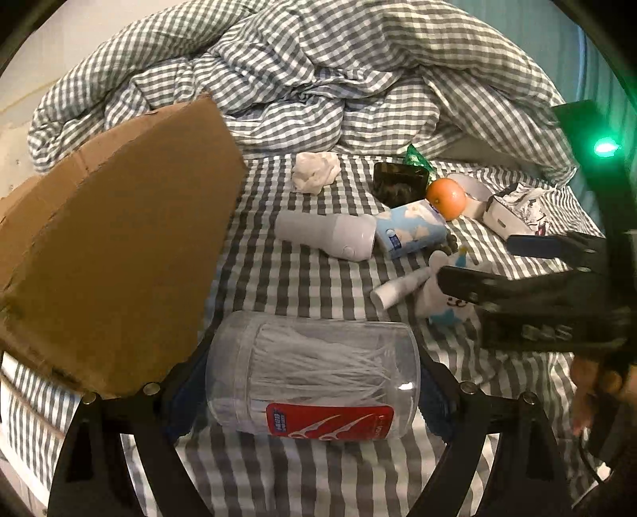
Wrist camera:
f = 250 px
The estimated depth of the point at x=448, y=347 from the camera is 17 cm.
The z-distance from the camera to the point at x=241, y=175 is 25 cm.
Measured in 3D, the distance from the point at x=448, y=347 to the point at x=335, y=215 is 16 cm.
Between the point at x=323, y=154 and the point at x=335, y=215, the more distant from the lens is the point at x=323, y=154.
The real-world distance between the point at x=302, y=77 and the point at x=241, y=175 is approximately 22 cm.
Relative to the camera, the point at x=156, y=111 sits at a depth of 20 cm.
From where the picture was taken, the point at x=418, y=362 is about 9 cm away.
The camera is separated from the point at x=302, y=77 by 30 cm.
